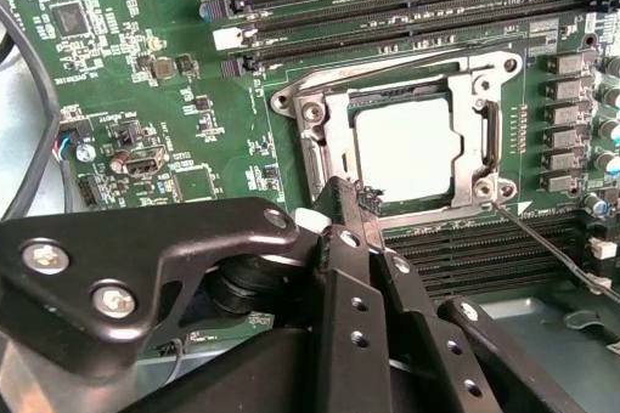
If I'm looking through this camera, how far away is the cpu at [409, 148], in inches?
Answer: 8
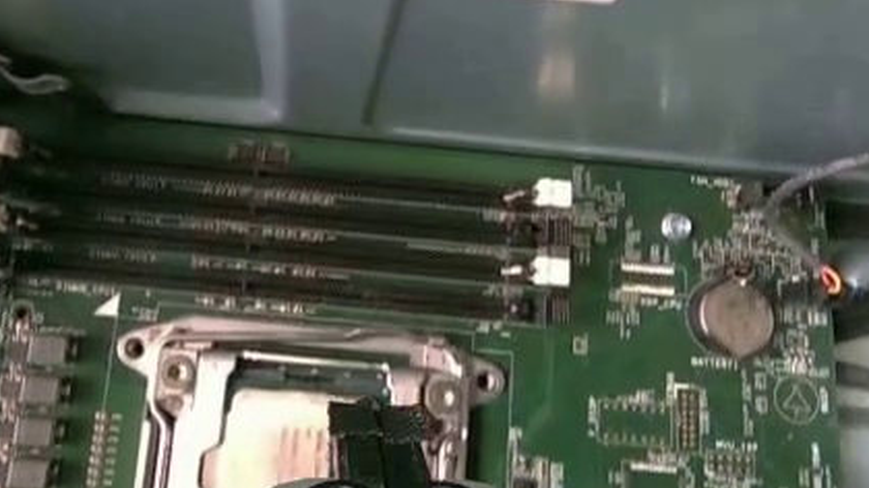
If I'm looking through this camera, how far away is the cpu cover at [172, 369], in inches?
Answer: 8
